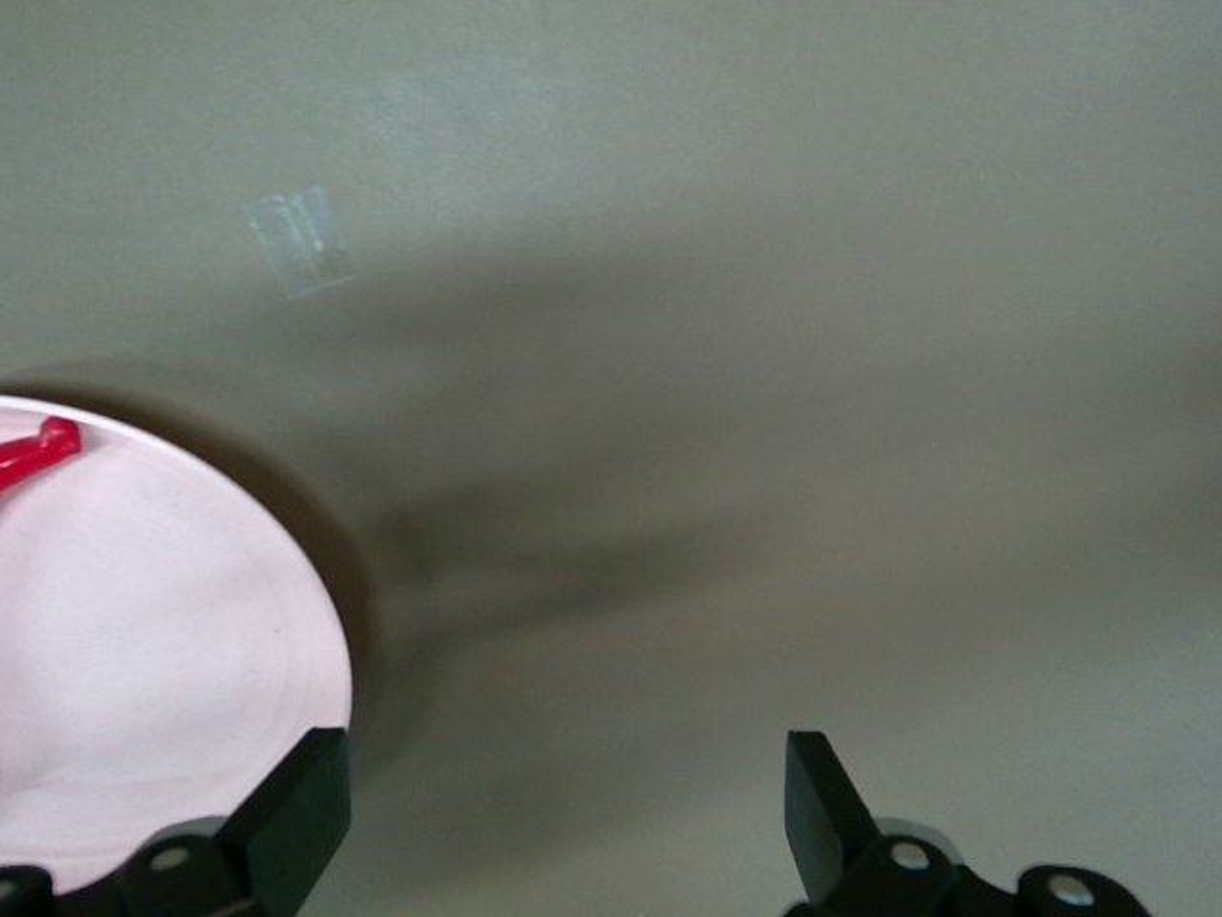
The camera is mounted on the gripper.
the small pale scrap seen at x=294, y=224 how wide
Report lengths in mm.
Just about 24 mm.
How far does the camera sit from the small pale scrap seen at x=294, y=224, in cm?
Roughly 23.2 cm from the viewpoint.
